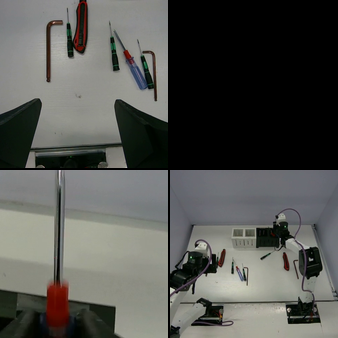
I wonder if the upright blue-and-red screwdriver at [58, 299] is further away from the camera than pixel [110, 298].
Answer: nope
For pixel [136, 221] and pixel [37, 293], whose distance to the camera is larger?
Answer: pixel [136, 221]
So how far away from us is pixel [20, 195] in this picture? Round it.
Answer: 0.35 m
